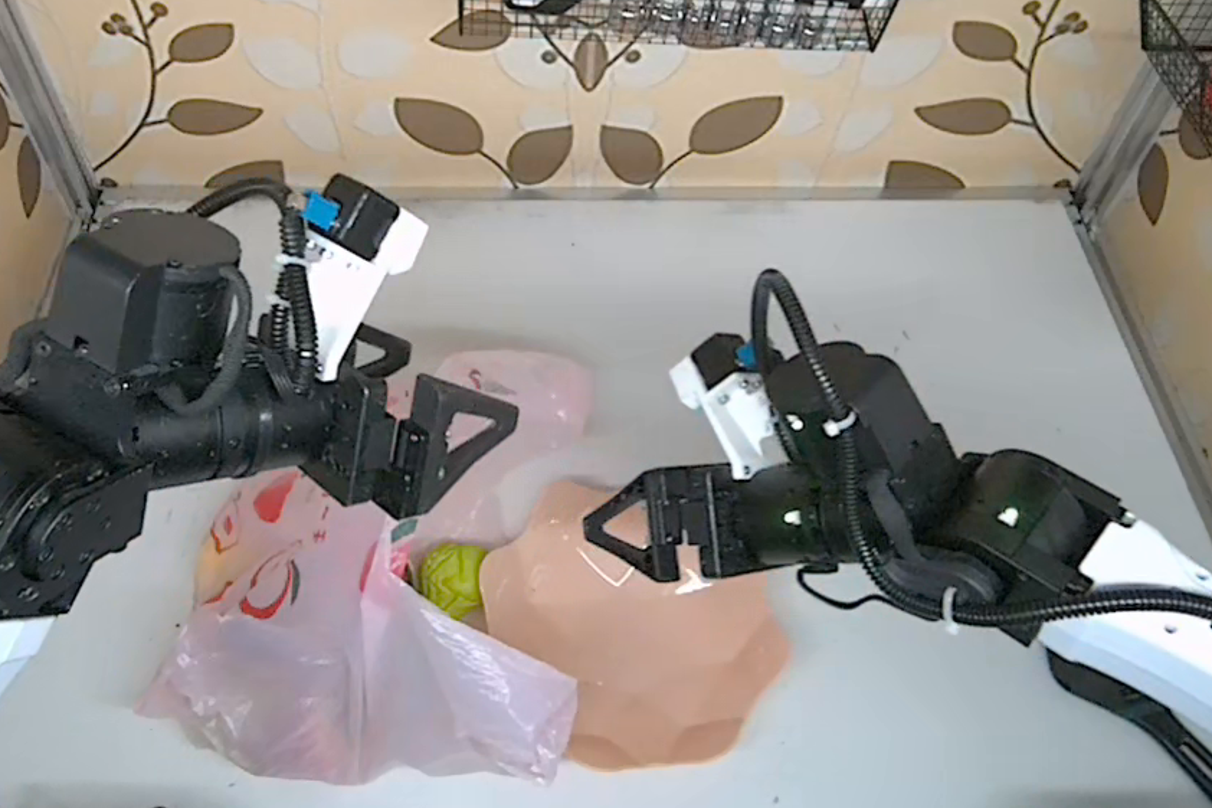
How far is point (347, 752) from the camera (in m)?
0.785
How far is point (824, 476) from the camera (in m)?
0.562
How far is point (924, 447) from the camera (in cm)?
55.0
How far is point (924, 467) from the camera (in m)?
0.548
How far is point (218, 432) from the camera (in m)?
0.462
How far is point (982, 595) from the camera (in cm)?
49.8
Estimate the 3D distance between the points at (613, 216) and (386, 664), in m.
0.653
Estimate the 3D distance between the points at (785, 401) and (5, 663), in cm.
37.8
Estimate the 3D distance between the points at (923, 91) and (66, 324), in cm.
97.9
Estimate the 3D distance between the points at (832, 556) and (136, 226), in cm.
40.6
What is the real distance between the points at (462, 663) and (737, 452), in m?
0.216
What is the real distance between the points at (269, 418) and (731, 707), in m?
0.533
